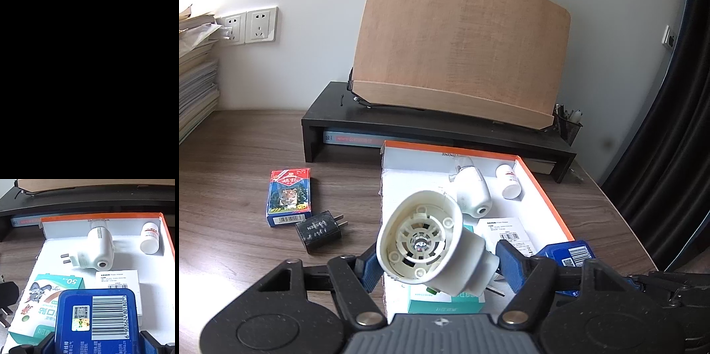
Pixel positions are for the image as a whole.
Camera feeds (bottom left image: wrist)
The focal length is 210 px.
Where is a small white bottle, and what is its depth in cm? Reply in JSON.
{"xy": [149, 237], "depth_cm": 32.3}
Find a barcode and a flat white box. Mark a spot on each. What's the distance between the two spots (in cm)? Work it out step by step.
Barcode: pixel (99, 336), depth ~ 12.1 cm
Flat white box: pixel (121, 281), depth ~ 27.2 cm
Gap across the image ~ 4.6 cm
Depth gap = 27.2 - 12.1 = 15.1 cm
Distance = sqrt(gap across the image**2 + depth gap**2) = sqrt(4.6**2 + 15.1**2) = 15.8 cm
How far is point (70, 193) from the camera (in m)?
0.379
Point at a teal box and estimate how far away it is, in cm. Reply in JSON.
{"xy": [46, 302], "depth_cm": 25.5}
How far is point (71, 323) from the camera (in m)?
0.128
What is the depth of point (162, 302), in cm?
27.6
